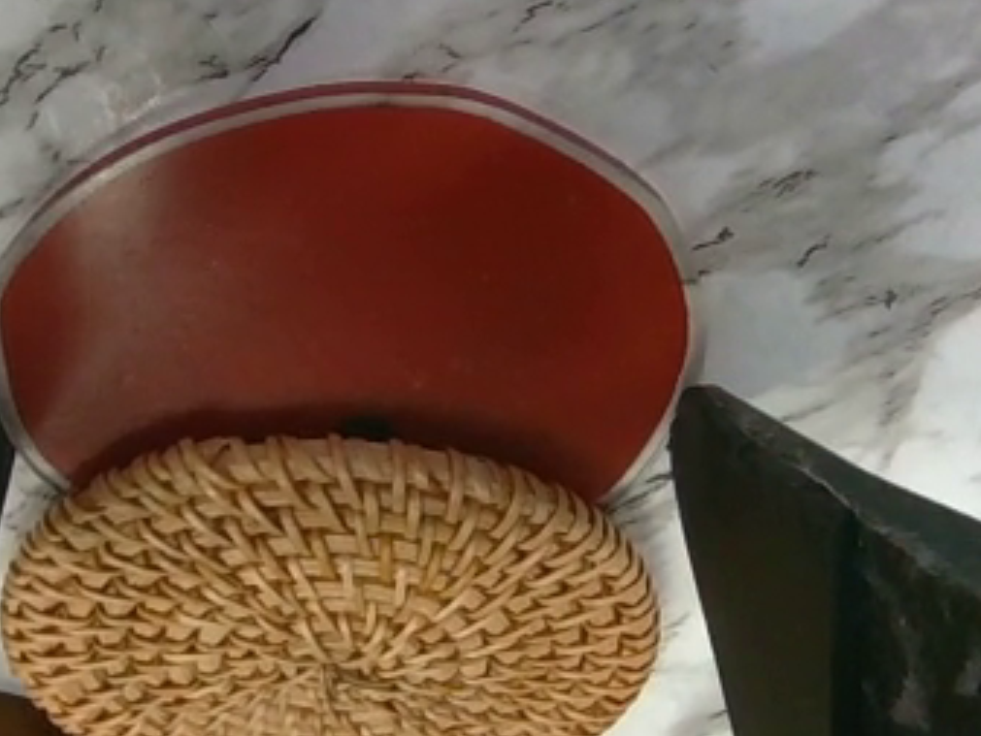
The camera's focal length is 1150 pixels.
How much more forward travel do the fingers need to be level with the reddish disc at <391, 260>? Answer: Approximately 6 mm.
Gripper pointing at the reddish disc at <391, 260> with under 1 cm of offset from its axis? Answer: no
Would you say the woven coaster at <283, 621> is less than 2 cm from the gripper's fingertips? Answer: no
